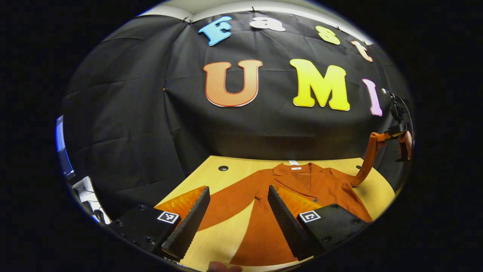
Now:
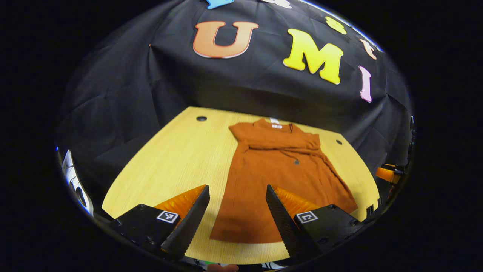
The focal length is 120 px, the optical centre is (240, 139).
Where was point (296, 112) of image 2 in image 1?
[313, 150]
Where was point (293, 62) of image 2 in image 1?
[302, 100]
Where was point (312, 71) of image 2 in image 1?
[322, 104]
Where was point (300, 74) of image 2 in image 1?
[311, 112]
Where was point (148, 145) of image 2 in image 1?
[175, 193]
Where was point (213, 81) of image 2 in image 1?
[230, 131]
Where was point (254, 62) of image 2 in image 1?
[266, 107]
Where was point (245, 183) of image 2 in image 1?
[268, 227]
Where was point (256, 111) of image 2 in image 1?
[275, 156]
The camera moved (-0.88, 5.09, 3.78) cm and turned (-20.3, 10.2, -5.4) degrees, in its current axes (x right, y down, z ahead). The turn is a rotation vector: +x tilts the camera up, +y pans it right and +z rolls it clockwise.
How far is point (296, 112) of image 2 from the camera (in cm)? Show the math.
Same point in image 1: (313, 150)
Lens distortion: too large to triangulate
Depth by eye ≈ 60.9 cm
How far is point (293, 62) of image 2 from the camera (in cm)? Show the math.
Same point in image 1: (302, 100)
Lens distortion: too large to triangulate
Depth by eye ≈ 41.1 cm
